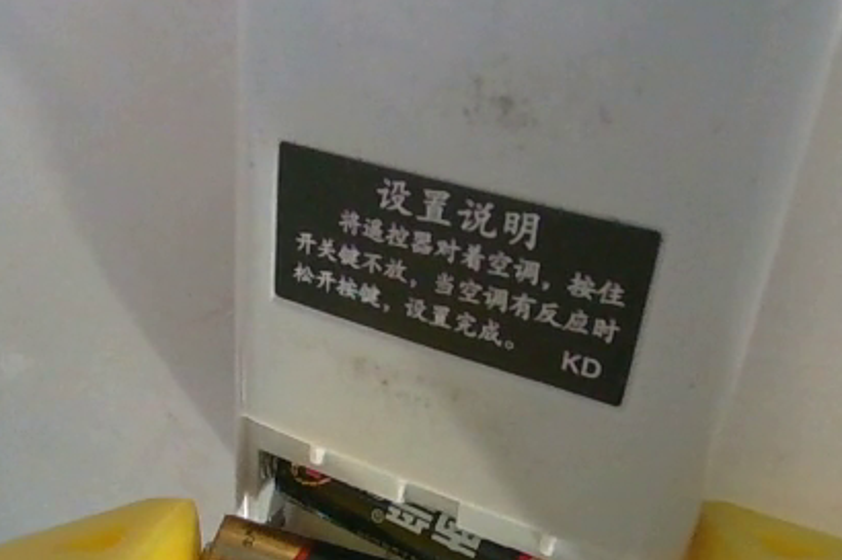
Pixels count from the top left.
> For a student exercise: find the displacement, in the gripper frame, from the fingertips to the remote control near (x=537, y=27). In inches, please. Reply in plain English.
0.3 in right, 2.3 in up and 0.1 in back.
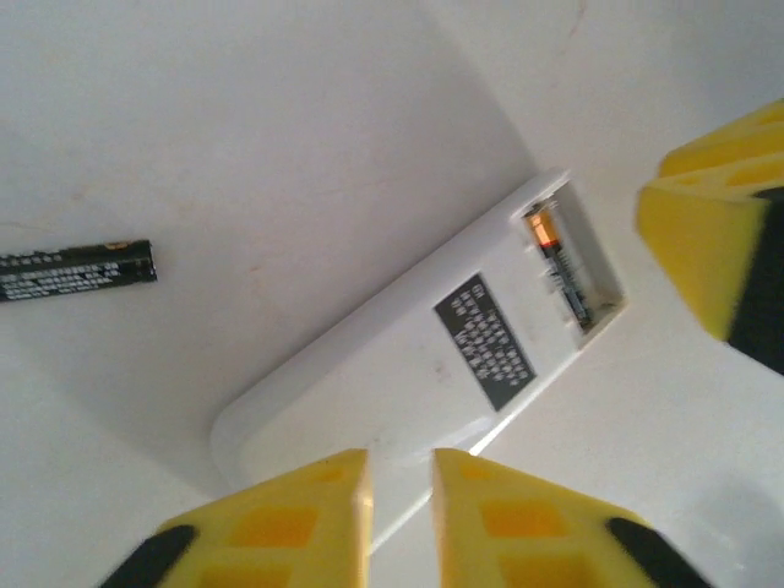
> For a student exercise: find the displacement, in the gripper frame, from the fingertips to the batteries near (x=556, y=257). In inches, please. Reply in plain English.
1.9 in right, 0.7 in up and 2.6 in forward.
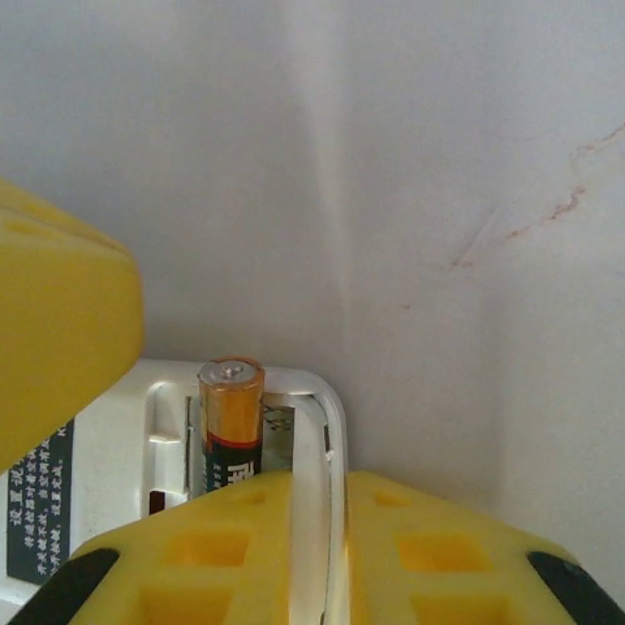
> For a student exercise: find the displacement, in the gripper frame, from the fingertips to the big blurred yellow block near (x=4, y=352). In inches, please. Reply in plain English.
1.2 in left, 1.8 in up and 1.1 in back.
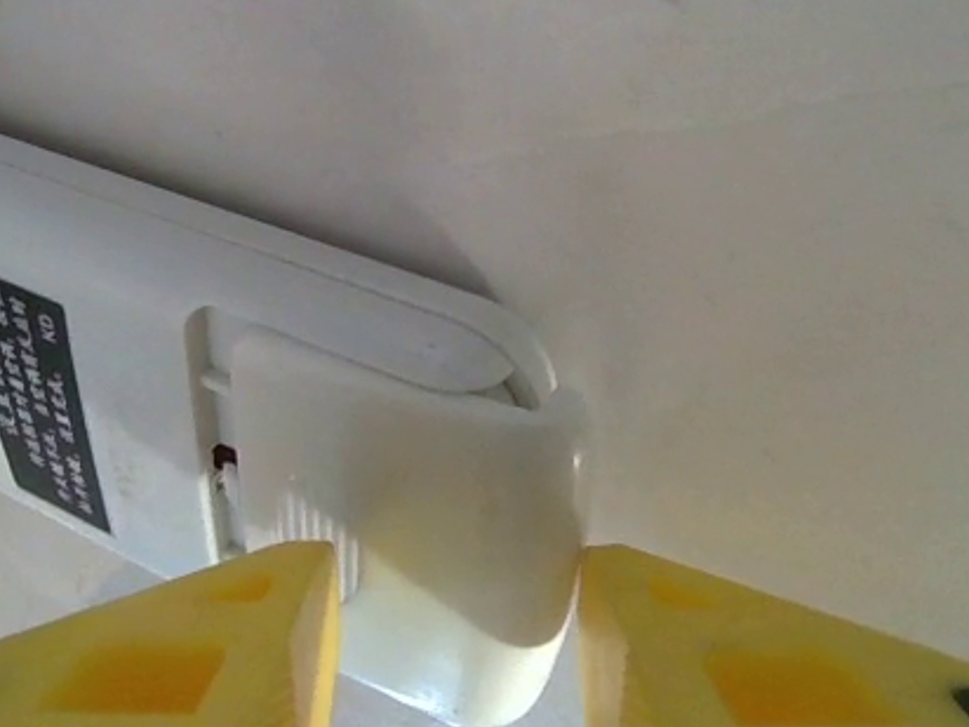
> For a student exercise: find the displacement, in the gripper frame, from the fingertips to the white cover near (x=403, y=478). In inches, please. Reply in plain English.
0.2 in left, 0.6 in up and 0.1 in back.
